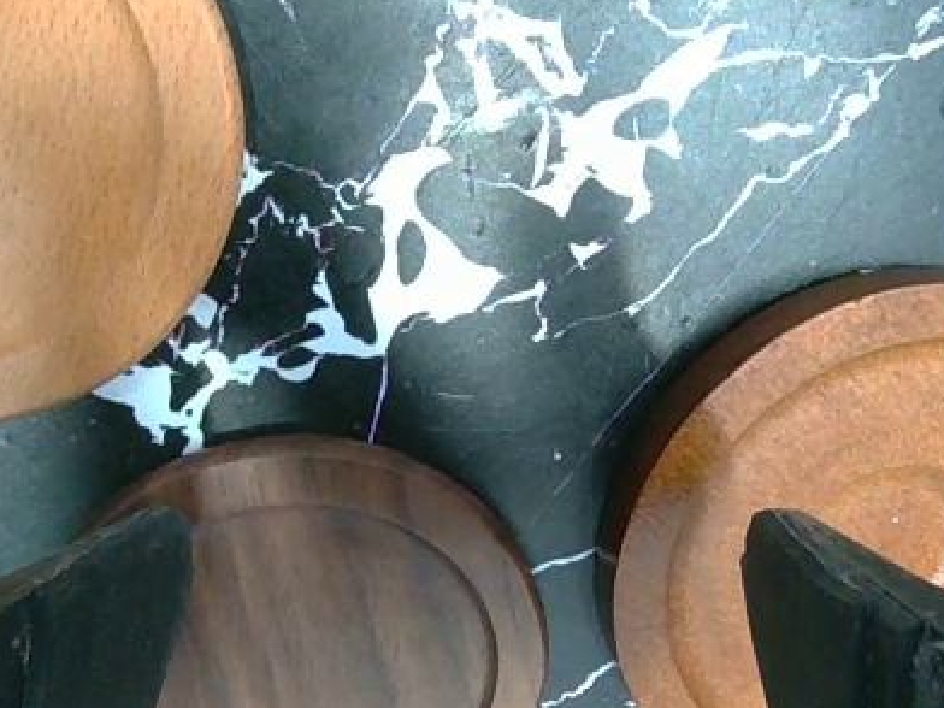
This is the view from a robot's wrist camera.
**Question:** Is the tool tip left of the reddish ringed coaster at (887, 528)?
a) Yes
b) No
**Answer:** a)

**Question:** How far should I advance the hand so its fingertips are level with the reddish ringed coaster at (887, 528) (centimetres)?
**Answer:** 1.4 cm.

